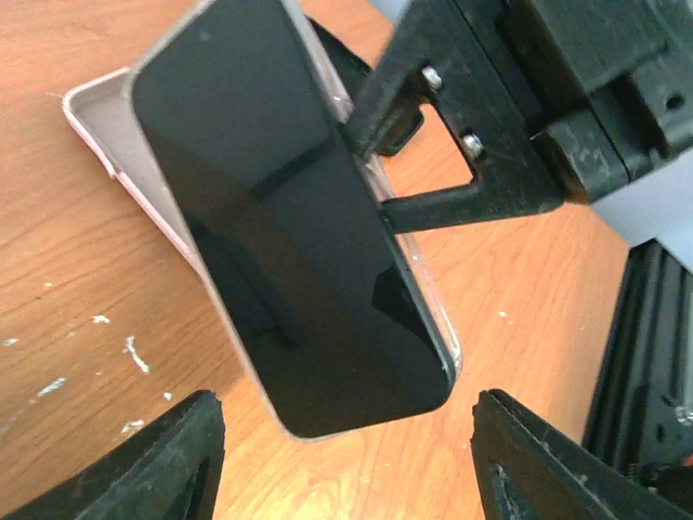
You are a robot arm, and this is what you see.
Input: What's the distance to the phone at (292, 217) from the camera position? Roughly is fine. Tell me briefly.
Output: Seen from the camera, the phone at (292, 217) lies at a depth of 5 inches.
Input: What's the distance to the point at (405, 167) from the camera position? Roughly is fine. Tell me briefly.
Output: Seen from the camera, the point at (405, 167) lies at a depth of 14 inches.
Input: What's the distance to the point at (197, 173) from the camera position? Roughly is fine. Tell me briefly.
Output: Seen from the camera, the point at (197, 173) lies at a depth of 6 inches.
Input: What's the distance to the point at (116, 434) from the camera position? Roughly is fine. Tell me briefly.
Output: Seen from the camera, the point at (116, 434) lies at a depth of 7 inches.
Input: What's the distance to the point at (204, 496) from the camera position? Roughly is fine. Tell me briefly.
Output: Seen from the camera, the point at (204, 496) lies at a depth of 3 inches.
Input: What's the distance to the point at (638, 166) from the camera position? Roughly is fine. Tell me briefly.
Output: Seen from the camera, the point at (638, 166) lies at a depth of 3 inches.
